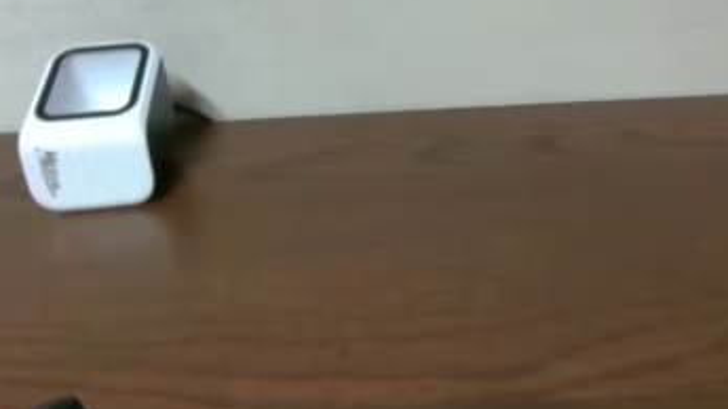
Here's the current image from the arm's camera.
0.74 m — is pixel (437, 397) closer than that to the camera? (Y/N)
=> Y
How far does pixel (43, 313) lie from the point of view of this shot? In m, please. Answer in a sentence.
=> The camera depth at pixel (43, 313) is 0.405 m.
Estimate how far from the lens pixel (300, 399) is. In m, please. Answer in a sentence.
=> The camera depth at pixel (300, 399) is 0.320 m.
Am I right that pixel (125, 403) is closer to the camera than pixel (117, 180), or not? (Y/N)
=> Y
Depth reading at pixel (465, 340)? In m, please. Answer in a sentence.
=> The camera sees pixel (465, 340) at a depth of 0.339 m.
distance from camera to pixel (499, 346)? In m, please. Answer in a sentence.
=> By my estimate, pixel (499, 346) is 0.333 m from the camera.
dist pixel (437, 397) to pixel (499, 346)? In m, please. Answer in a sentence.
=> In the real scene, pixel (437, 397) and pixel (499, 346) are separated by 0.044 m, point to point.
